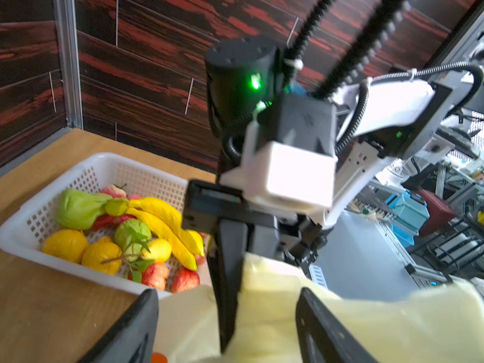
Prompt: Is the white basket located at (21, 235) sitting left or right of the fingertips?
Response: Left

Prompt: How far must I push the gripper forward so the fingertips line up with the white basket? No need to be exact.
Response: 19 cm

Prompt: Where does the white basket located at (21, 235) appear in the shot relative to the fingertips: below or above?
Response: Above

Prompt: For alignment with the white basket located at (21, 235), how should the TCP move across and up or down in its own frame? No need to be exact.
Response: Left by 31 cm; down by 11 cm

